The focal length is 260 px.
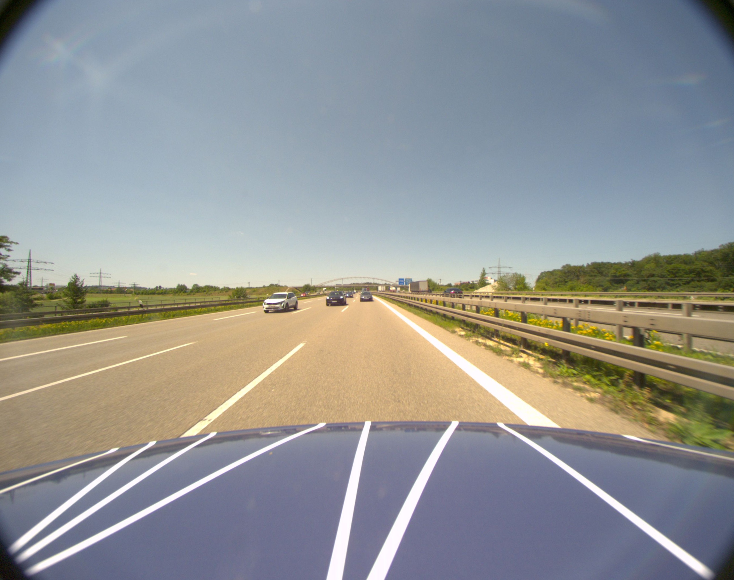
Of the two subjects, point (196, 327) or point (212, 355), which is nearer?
point (212, 355)

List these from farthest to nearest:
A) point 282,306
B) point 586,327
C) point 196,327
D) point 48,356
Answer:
1. point 282,306
2. point 196,327
3. point 48,356
4. point 586,327

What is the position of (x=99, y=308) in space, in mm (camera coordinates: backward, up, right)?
(-29663, -1771, -30984)

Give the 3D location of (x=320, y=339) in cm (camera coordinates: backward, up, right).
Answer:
(-894, -163, -165)

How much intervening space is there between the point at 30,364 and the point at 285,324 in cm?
797

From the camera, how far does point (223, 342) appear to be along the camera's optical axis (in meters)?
9.03

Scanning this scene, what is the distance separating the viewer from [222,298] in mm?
52358

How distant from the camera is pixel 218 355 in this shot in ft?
23.3

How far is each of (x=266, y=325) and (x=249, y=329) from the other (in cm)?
127

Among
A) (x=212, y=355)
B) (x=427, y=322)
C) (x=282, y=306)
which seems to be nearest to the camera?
(x=212, y=355)

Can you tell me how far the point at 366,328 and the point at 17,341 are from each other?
13.8m

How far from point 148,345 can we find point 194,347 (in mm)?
2143

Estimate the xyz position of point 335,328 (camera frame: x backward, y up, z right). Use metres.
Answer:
(-11.46, -1.60, -1.49)

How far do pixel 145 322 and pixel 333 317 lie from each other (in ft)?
37.4

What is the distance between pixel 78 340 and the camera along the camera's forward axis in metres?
10.6

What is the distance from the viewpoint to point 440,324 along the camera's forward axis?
11.8m

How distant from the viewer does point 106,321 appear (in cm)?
1404

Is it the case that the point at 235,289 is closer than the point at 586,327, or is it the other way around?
the point at 586,327

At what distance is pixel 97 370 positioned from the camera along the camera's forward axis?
608 cm

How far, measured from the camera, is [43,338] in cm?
1082

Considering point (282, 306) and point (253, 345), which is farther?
point (282, 306)

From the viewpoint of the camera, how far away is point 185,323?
15.7m

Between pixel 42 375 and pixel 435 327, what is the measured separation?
11438 mm
